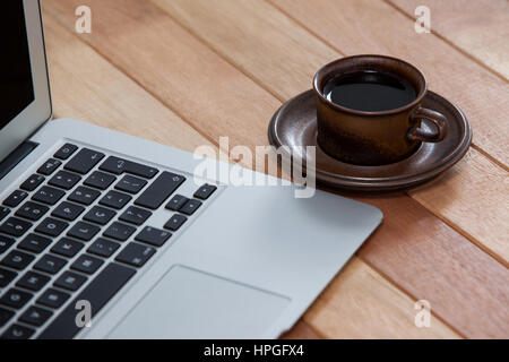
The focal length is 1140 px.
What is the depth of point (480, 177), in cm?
76.0
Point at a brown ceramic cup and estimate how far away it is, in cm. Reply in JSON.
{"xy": [374, 126], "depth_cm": 72.6}
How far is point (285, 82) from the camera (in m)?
0.852
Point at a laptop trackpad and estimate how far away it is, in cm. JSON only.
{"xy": [201, 309], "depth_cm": 66.6}
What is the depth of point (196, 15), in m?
0.928
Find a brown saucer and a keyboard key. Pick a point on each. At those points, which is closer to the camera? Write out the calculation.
Brown saucer: pixel (372, 178), depth ~ 73.9 cm
Keyboard key: pixel (92, 295), depth ~ 67.0 cm
Depths: 67.0 < 73.9
Closer to the camera: keyboard key
